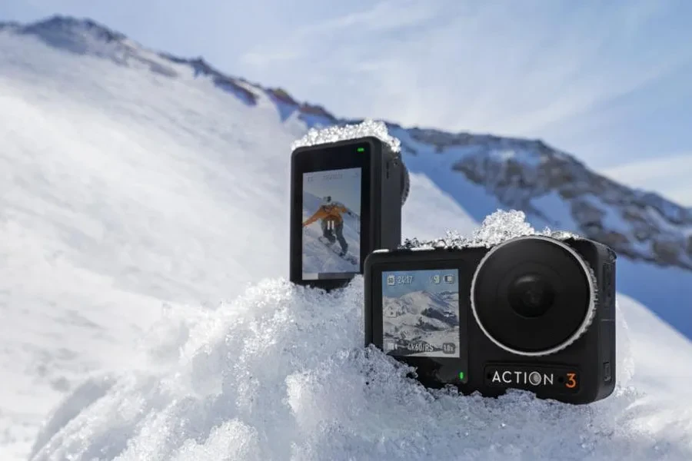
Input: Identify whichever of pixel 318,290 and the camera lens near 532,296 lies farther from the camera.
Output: Pixel 318,290.
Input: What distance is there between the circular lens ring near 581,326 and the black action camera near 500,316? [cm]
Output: 2.5 centimeters.
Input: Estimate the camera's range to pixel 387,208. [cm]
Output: 40.9 centimeters.
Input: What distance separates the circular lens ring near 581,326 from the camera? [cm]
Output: 29.7 centimeters.
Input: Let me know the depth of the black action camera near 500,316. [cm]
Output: 30.8 centimeters.
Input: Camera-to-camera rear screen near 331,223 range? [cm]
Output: 40.6 centimeters.
